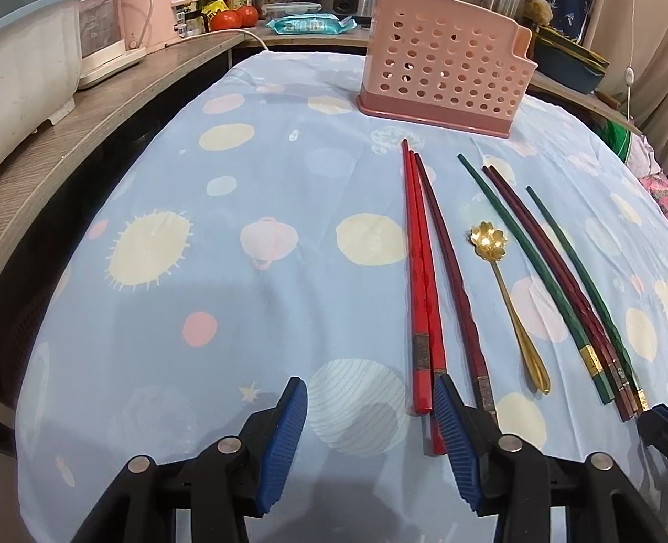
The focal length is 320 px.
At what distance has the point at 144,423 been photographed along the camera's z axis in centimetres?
12.0

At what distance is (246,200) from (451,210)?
145mm

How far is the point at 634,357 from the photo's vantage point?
0.147 metres

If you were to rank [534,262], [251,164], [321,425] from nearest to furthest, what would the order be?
[321,425], [534,262], [251,164]

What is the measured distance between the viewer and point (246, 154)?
9.83 inches

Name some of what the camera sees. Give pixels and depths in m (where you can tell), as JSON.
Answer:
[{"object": "gold flower spoon", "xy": [507, 293], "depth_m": 0.176}, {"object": "wooden counter", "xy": [79, 131]}, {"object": "red chopsticks", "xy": [417, 272], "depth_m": 0.179}]

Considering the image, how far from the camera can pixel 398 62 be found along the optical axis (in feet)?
0.871

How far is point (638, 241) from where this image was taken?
22.5 cm

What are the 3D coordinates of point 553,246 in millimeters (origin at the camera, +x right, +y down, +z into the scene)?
(164, -22, 201)

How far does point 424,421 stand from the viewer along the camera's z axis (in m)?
0.129

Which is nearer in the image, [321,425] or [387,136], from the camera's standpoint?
[321,425]

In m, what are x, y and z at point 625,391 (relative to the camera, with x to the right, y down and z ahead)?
(0.179, 0.071, 0.127)

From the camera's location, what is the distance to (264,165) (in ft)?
0.788

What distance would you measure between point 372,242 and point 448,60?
22.3cm

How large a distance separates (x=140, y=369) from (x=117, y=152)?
0.881ft

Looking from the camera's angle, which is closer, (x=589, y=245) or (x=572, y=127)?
(x=589, y=245)

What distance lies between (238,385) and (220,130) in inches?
9.57

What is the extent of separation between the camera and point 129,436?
115 mm
